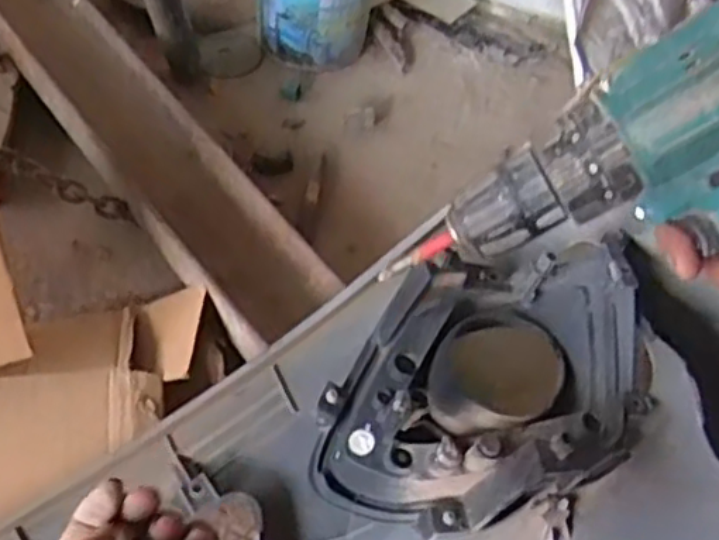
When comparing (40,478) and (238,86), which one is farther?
(238,86)

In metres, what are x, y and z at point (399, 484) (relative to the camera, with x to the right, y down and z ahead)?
(0.031, 0.164, 0.636)

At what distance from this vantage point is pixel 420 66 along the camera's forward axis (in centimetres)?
119.3

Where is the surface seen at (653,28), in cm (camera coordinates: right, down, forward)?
(43.9, -36.0, 123.6)

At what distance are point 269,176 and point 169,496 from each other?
1.512 ft

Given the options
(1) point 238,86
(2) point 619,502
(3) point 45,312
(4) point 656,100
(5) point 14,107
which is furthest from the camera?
(1) point 238,86

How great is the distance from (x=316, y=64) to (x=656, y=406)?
0.716 m

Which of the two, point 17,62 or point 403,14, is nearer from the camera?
point 17,62

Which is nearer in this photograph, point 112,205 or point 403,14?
point 112,205

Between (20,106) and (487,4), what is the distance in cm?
70.1

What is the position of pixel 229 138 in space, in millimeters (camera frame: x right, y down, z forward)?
(-171, -172, 1086)

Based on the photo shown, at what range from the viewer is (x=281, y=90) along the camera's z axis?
1139 mm

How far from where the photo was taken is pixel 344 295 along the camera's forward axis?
73.9cm

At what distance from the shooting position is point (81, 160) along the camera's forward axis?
1.019 metres

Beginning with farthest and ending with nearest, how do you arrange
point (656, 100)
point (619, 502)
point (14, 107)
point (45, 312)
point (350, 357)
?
point (14, 107) → point (45, 312) → point (350, 357) → point (619, 502) → point (656, 100)

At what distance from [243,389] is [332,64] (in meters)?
0.586

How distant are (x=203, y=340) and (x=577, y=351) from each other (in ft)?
1.247

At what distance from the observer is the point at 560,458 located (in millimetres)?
582

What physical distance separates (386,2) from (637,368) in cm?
79.2

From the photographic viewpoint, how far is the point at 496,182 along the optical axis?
0.358m

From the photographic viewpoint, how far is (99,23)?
1101mm

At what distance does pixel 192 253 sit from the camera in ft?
3.022

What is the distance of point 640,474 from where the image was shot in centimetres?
64.5
